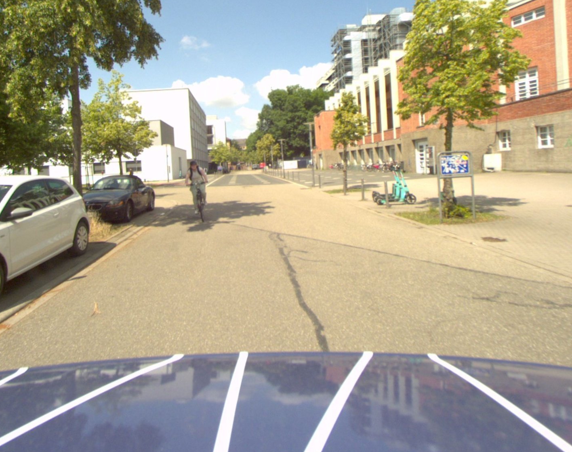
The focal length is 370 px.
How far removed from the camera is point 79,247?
20.2 ft

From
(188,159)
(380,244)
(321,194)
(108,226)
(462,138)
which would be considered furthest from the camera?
(188,159)

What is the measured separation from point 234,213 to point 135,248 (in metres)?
4.97

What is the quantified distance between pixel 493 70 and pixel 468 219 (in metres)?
3.50

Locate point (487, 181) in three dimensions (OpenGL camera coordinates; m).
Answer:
(9.99, 2.41, -19.78)

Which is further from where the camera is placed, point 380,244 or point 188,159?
point 188,159

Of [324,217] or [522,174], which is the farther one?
[522,174]

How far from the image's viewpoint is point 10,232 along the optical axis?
4127 millimetres

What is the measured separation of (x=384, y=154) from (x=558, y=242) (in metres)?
33.0

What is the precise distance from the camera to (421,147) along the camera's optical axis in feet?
90.8

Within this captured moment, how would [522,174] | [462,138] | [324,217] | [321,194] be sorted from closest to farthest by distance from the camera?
[324,217] < [321,194] < [522,174] < [462,138]

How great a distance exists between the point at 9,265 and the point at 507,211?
1138cm

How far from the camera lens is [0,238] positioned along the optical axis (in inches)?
160

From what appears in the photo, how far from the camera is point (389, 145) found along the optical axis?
37.5 meters

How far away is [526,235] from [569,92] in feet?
50.2

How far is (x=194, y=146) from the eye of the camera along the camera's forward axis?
65403mm

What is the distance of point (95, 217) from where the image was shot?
8942 mm

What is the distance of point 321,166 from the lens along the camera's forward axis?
60176 mm

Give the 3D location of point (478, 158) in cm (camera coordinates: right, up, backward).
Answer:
(1199, 445, -2458)

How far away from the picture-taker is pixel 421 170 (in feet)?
92.7

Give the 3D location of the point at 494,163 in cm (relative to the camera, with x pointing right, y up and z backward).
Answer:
(1252, 398, -2375)

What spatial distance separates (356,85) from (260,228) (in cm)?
4140

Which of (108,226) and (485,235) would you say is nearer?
(485,235)
